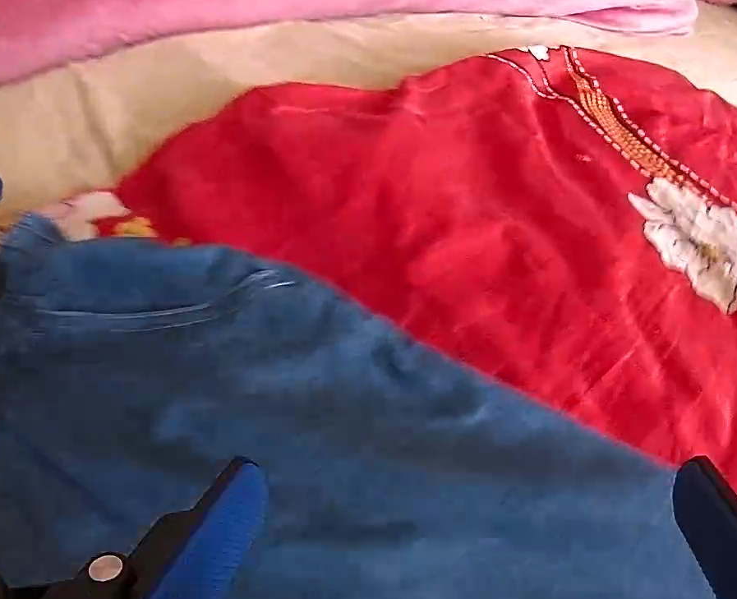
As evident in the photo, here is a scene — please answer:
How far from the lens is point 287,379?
159 millimetres

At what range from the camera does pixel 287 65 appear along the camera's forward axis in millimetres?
418

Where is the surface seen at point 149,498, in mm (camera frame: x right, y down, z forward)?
(-71, 60, 140)

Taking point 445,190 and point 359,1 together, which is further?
point 359,1

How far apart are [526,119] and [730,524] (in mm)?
298

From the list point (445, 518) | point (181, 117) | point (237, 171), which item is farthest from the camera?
point (181, 117)

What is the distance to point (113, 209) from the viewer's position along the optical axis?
0.248m

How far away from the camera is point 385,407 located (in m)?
0.153

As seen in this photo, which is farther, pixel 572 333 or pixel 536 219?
pixel 536 219

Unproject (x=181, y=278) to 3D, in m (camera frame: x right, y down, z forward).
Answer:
(-0.072, -0.009, 0.186)

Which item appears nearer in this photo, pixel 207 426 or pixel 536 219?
pixel 207 426

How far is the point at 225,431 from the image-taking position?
0.493 ft

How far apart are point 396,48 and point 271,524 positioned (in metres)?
0.448

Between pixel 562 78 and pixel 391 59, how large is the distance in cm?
15.9

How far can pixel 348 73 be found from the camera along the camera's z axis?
0.410m

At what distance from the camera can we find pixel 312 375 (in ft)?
0.523

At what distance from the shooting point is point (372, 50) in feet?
1.471

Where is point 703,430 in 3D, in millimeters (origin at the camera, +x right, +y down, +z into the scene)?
(133, 52, 166)

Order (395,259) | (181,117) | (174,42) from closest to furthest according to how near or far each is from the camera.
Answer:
(395,259) → (181,117) → (174,42)

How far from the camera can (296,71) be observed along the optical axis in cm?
40.8

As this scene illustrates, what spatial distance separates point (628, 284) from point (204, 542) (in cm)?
20.3

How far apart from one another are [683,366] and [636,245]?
0.075m

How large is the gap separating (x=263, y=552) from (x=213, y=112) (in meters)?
0.316
